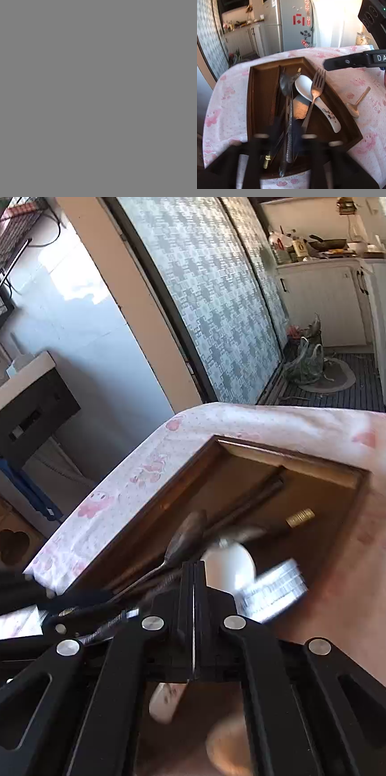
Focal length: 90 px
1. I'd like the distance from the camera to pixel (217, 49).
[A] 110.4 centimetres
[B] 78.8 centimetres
B
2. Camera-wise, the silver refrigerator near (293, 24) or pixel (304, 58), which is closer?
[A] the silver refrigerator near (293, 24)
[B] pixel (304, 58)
B
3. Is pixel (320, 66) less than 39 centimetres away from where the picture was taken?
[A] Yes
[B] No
A
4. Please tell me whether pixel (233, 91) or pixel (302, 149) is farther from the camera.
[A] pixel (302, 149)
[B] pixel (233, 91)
B
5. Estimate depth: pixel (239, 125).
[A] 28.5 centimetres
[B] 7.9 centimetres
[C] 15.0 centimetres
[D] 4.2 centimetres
C
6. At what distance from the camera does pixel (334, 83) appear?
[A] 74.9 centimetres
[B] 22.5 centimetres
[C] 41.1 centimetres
B
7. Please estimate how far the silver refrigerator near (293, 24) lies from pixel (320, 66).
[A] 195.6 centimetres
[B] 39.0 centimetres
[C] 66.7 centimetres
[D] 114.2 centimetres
C
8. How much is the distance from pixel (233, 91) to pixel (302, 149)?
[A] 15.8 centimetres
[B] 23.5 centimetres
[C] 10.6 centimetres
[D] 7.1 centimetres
B
